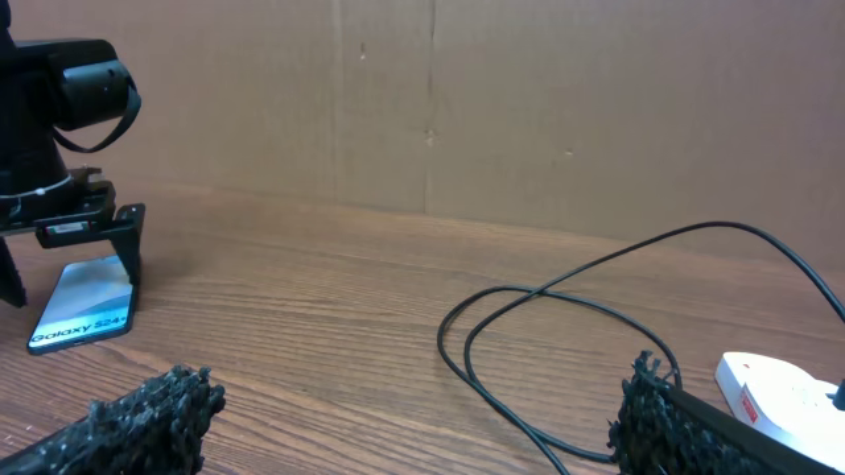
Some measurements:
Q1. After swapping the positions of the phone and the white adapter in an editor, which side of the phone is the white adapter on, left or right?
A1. left

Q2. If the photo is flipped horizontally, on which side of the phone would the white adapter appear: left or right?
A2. left

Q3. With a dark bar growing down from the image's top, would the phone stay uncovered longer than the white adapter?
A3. no

